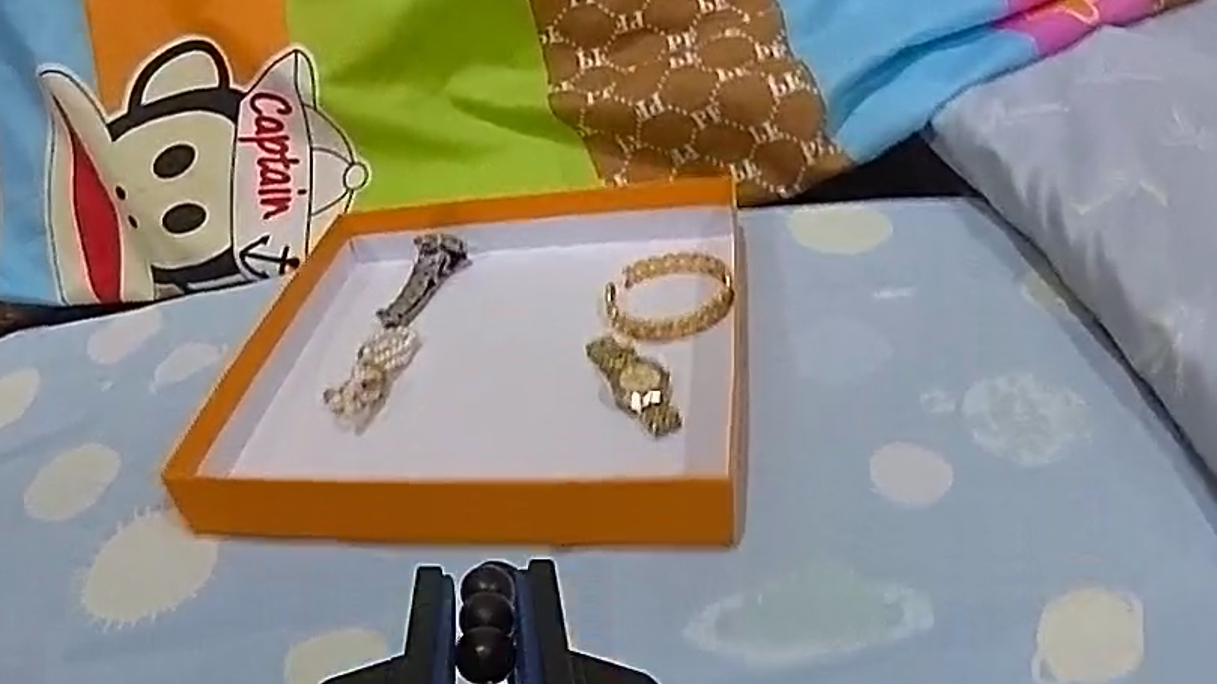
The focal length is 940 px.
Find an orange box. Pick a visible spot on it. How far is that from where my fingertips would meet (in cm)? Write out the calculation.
Where the fingertips would meet: at (494, 627), depth ≈ 12.9 cm
Orange box: at (501, 439), depth ≈ 35.8 cm
Ahead = object depth - fingertip depth = 35.8 - 12.9 = 22.9 cm
Right of the fingertips ≈ 0.5 cm
Down from the fingertips ≈ -1.0 cm
Total distance = √(ahead² + right² + down²) = √(22.9² + 0.5² + (-1.0)²) = 22.9 cm
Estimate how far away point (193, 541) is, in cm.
34.6
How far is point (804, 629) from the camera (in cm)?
25.6
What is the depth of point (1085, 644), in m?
0.221
